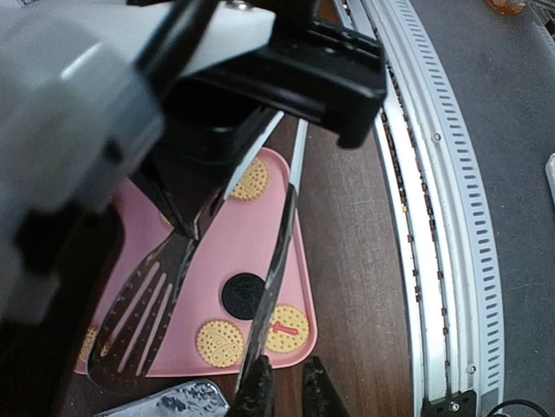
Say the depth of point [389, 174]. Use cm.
~30.2 centimetres
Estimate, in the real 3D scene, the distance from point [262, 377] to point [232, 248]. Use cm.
~21.3 centimetres
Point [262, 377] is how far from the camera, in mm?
~76 millimetres
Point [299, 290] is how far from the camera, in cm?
~27.5 centimetres
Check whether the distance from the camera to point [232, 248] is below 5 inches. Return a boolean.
False
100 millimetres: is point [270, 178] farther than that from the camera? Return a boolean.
True
